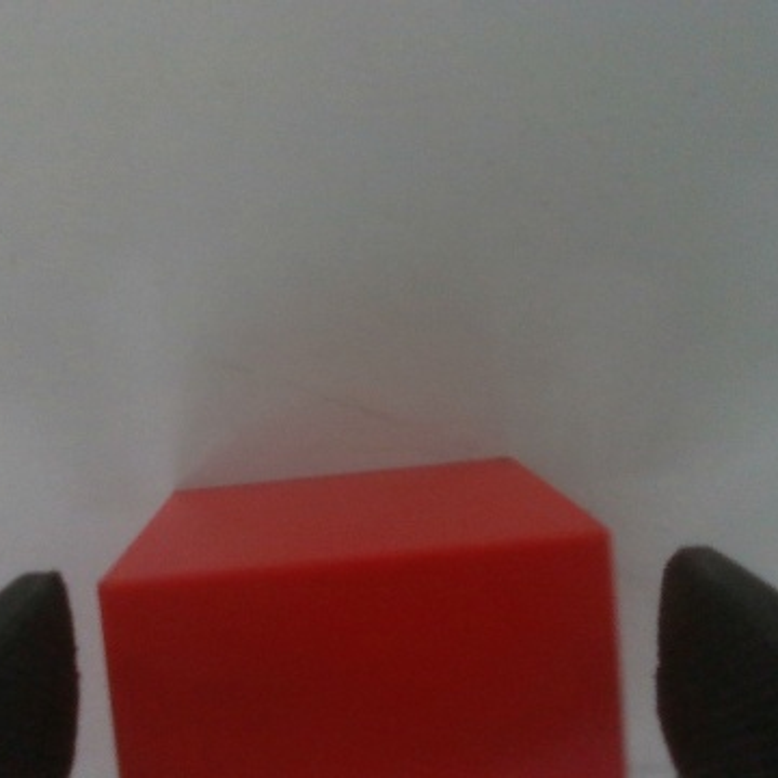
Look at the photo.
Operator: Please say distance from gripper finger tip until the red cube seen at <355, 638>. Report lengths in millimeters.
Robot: Roughly 17 millimeters.
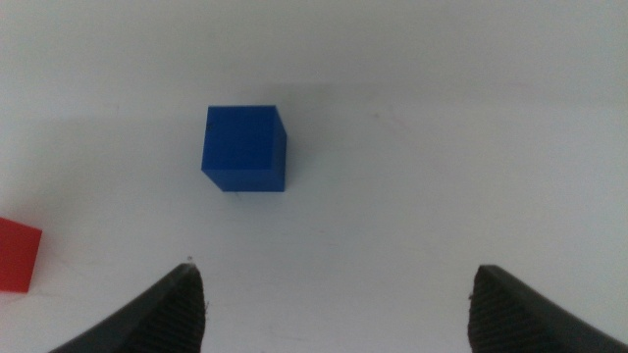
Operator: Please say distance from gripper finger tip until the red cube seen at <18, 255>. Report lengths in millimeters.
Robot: Roughly 305 millimeters.
